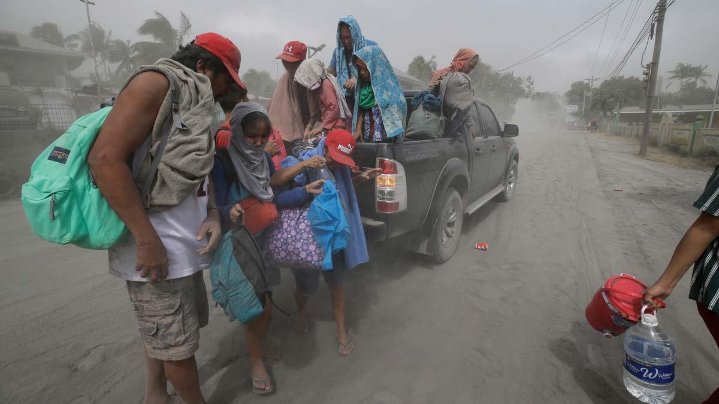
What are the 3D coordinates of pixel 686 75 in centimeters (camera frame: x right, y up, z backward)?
(6167, 2392, -6538)

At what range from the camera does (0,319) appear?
2848mm

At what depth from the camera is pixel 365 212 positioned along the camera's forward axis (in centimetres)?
304

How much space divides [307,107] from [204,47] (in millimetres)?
2077

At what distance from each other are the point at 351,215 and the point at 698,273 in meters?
1.79

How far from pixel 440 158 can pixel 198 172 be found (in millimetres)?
2591

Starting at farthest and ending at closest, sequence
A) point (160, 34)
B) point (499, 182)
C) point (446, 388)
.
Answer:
1. point (160, 34)
2. point (499, 182)
3. point (446, 388)

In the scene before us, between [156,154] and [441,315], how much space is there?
2.49m

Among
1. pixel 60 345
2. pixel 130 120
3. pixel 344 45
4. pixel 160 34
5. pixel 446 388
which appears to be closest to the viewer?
pixel 130 120

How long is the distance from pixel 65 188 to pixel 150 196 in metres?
0.27

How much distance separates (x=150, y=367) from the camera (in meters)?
1.82

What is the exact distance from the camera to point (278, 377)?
90.0 inches

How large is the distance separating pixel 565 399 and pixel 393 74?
2.86m

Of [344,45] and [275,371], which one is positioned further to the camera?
[344,45]

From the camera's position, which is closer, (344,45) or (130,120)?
(130,120)

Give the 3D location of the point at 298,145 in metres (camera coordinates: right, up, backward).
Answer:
(-0.48, 0.45, -2.76)

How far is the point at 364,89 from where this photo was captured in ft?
10.9

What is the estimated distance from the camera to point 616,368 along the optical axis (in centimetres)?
234

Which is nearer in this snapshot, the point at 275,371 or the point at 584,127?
the point at 275,371

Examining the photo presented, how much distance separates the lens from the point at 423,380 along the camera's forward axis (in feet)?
7.29

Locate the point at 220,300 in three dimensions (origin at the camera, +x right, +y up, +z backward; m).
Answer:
(-0.68, -0.48, -1.69)

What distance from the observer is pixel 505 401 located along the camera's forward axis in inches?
81.7

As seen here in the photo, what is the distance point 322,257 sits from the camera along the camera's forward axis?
2049 mm
